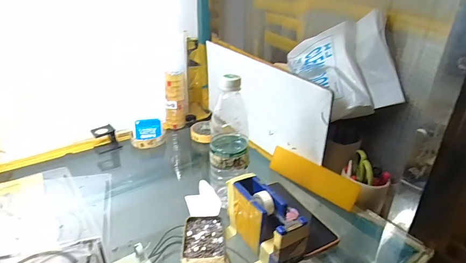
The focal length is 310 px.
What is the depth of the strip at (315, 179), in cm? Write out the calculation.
Opposite edges: (272, 156), (356, 199)
Actual size ~ 18.1 cm
Size in pixels = sqrt((356 - 272)**2 + (199 - 156)**2) = 94 px
Distance = focal length * actual size / size in pixels = 310 * 18.1 / 94 = 59.7 cm
